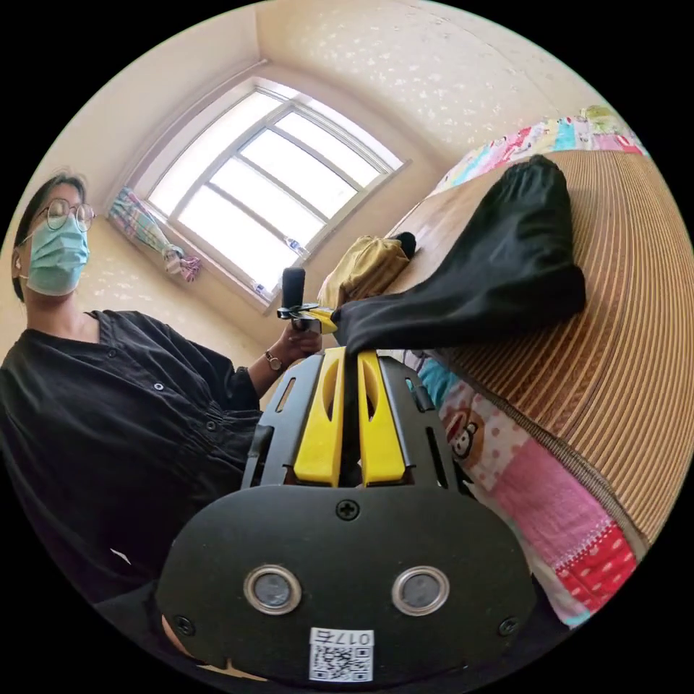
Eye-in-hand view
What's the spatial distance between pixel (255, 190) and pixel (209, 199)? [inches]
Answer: 18.8 in
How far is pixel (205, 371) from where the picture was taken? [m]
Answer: 0.413 m
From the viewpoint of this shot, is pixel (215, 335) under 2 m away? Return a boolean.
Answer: true
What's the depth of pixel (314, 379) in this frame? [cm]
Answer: 9.5 cm
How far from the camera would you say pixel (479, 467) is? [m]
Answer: 0.163 m
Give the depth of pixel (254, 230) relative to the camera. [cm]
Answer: 154.7 cm
